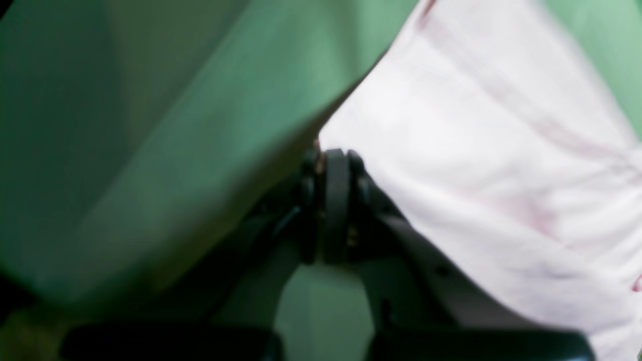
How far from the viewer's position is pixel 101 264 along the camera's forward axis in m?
0.156

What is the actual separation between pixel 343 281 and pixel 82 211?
169mm

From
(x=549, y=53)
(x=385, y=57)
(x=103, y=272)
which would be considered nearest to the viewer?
(x=103, y=272)

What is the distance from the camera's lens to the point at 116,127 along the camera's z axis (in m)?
0.153

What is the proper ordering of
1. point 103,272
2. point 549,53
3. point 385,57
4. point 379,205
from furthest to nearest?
point 549,53 > point 385,57 > point 103,272 > point 379,205

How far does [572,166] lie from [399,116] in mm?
199

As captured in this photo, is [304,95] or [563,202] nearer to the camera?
[304,95]

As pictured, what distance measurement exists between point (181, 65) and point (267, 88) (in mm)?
51

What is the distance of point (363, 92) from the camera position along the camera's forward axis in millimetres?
194

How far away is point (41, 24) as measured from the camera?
0.139 metres

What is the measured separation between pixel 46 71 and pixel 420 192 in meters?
0.242

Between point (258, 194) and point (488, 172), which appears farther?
point (488, 172)

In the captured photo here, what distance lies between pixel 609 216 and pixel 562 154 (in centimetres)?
10.6

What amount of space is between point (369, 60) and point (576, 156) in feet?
0.769

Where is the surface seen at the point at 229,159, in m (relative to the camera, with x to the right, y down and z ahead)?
(-0.061, -0.015, 0.172)

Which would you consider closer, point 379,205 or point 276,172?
point 379,205

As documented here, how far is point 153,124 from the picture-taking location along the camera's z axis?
15.8cm

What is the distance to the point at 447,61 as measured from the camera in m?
0.215

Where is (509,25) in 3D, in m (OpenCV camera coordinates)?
(0.158, -0.136, 0.231)

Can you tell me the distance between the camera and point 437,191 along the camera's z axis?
218mm

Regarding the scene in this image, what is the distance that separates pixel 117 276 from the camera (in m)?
0.159

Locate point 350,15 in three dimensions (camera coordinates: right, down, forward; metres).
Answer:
(0.017, -0.117, 0.188)

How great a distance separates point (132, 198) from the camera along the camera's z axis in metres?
0.158
